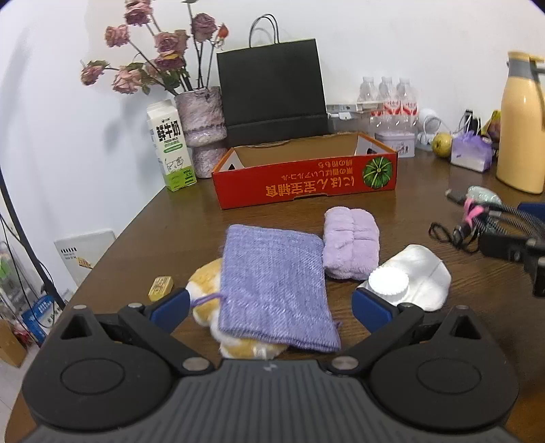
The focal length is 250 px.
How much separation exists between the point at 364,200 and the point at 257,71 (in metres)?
0.41

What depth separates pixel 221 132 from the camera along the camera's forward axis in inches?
24.22

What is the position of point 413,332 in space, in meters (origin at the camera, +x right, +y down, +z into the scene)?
(0.052, 0.039, 0.077)

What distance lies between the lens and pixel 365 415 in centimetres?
3.9

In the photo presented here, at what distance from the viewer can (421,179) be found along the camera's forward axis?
0.46 m

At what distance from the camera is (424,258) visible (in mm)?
235

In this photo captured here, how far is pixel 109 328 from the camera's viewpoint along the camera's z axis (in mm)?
78

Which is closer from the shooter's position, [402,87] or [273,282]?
[273,282]

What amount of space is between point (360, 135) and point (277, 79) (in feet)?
0.82

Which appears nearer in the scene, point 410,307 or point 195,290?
point 410,307

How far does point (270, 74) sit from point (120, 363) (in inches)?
25.38

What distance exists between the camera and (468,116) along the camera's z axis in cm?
63.6

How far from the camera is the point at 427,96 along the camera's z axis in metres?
0.64

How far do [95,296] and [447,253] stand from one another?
18.28 inches

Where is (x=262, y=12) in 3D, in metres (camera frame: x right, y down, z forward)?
(-0.025, -0.620, 0.540)

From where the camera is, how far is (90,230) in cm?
87.8

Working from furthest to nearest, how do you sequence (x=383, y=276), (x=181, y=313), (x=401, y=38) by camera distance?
(x=401, y=38) → (x=383, y=276) → (x=181, y=313)

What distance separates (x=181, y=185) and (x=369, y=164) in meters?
0.46

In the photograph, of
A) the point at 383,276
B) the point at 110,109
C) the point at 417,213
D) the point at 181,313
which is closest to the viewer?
the point at 181,313

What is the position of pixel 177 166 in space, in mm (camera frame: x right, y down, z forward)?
(-240, -154, 607)

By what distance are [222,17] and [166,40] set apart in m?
0.27

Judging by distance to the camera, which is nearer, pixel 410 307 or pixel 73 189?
pixel 410 307

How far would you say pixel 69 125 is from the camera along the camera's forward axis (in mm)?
669
